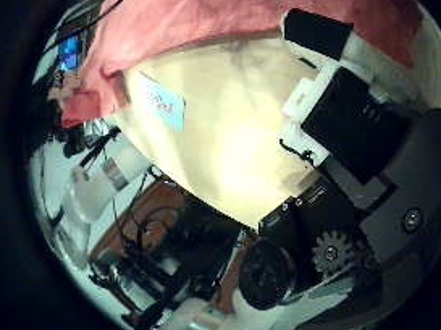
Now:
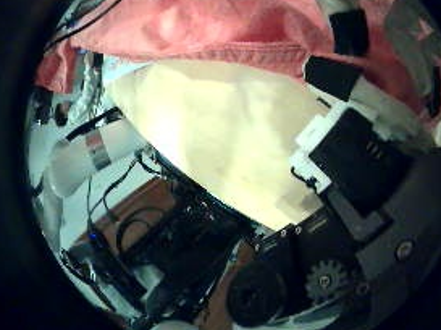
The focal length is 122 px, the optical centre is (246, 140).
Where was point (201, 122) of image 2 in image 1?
[196, 171]
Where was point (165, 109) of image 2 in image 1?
[168, 155]
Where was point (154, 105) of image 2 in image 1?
[158, 148]
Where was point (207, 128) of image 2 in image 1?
[202, 175]
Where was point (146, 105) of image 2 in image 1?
[150, 145]
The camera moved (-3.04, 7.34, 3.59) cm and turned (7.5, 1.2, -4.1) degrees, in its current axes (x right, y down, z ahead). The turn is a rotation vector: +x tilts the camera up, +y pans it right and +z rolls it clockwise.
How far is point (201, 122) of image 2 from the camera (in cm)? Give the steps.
In image 1: (196, 171)
Lens distortion: small
With the camera's turn undone = (196, 171) rotated by (-7.5, -1.2, 4.1) degrees = (188, 185)
Shift in y = 185 - 122 = 63 px
Pixels from centre = 185 - 140 = 45 px
Depth = (focal length × move down - pixels from centre × move ahead) / shift = (122 × 7.34 - 45 × 3.59) / 63 = (895.48 - 161.55) / 63 = 733.93 / 63 = 11.6 cm
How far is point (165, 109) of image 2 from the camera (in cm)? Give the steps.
In image 1: (168, 155)
Lens distortion: too large to triangulate
Depth by eye ≈ 12.8 cm
